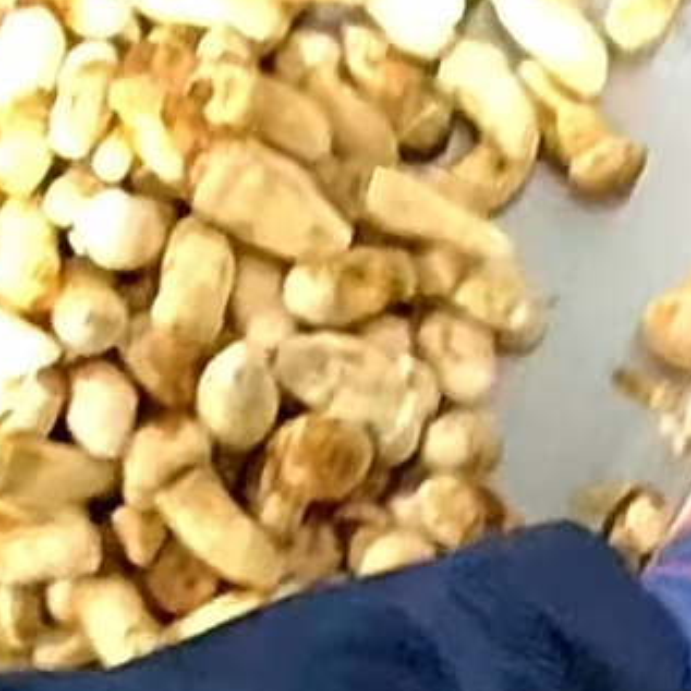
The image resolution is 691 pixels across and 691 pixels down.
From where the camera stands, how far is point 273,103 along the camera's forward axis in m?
0.548

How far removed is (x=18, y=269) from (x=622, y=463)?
215 millimetres

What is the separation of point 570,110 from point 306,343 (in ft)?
0.449

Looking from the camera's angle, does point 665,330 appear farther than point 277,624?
Yes

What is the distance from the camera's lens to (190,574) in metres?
0.511

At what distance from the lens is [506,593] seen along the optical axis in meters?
0.392

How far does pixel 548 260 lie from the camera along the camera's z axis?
0.592 meters

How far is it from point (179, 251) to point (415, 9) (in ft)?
0.430

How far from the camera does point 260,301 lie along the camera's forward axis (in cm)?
52.0

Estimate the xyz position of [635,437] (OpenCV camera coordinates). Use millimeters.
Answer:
(102, 32, 559)

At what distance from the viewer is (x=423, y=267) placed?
0.539 m

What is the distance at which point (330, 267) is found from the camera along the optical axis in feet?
1.687

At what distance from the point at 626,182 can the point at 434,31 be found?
8.7 centimetres

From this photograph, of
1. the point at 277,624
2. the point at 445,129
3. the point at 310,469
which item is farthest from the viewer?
the point at 445,129

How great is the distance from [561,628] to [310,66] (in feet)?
0.819

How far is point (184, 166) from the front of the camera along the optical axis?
526mm

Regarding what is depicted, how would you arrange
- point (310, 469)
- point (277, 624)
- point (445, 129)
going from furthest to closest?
point (445, 129) > point (310, 469) > point (277, 624)

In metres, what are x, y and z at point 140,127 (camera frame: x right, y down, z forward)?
(-0.066, -0.071, 0.525)

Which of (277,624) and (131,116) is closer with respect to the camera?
(277,624)

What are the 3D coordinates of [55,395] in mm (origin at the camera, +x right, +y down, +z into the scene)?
(-91, 16, 517)

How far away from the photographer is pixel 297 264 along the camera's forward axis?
513mm

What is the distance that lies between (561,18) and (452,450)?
0.167m

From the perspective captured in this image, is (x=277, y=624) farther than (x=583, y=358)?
No
